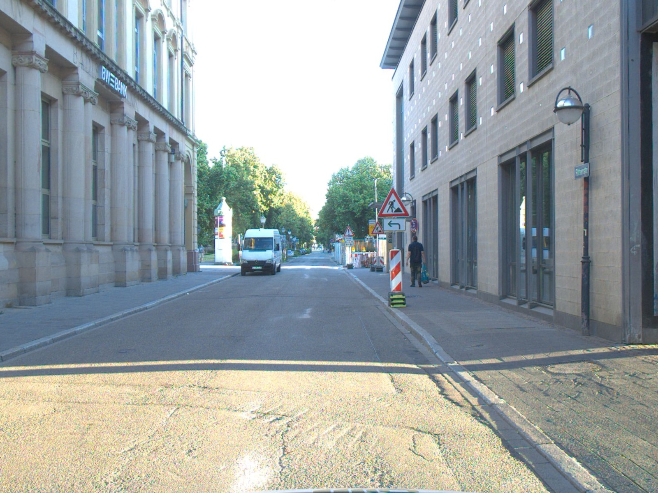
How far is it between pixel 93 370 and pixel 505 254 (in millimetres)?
10294

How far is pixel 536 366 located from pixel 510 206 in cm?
794

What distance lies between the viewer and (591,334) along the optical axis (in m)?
10.4

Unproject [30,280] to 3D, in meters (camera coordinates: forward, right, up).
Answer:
(16.16, -7.25, -0.79)

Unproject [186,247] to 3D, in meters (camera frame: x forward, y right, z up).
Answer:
(37.42, -8.02, -0.07)

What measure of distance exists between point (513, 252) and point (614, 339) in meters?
6.15

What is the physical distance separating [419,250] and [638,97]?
1495cm

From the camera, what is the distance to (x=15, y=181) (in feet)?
53.4

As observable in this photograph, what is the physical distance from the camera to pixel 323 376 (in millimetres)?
8009

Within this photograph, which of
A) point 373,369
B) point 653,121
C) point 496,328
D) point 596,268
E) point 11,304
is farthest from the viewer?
point 11,304

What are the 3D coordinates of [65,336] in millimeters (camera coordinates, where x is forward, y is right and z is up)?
(11960, -4746, -1537)

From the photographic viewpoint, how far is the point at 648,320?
9.28m

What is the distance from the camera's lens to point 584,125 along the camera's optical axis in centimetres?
1063

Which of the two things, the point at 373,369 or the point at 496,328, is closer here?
the point at 373,369

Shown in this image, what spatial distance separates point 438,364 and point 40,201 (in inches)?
460

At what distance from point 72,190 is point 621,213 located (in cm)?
1521

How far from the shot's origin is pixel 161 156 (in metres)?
30.2

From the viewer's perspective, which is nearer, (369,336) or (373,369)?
(373,369)

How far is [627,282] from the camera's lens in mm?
9381

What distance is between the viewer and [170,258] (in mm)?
30403

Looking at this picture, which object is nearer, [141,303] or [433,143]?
[141,303]

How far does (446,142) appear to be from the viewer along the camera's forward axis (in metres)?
22.6

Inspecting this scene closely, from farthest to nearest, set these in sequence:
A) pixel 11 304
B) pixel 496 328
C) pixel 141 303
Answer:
pixel 141 303, pixel 11 304, pixel 496 328
